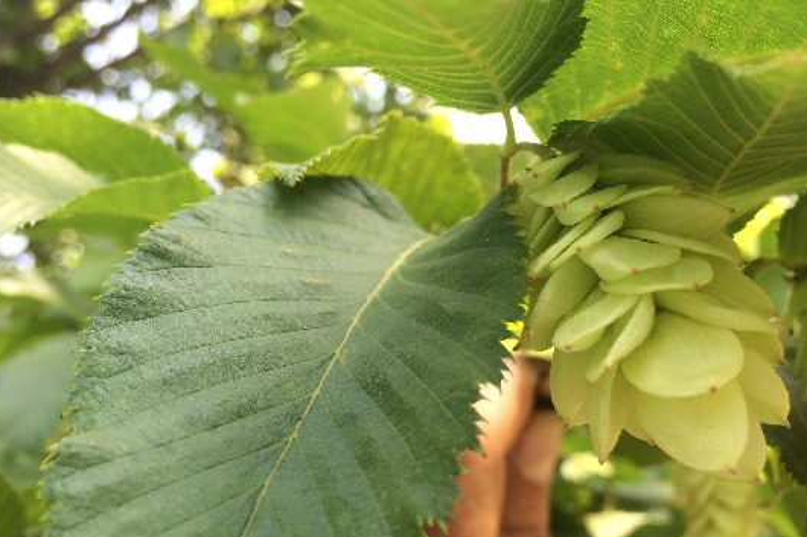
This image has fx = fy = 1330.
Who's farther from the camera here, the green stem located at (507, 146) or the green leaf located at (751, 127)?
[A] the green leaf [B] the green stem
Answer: [B]
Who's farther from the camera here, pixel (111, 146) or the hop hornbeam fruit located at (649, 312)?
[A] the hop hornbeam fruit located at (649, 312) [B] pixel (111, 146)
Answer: [B]
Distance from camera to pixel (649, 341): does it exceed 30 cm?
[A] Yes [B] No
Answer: [B]
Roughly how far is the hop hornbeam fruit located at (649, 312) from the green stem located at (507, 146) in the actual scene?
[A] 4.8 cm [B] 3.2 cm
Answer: [A]
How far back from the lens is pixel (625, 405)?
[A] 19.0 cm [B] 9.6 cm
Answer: [A]
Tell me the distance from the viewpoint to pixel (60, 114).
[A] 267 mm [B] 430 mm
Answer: [A]
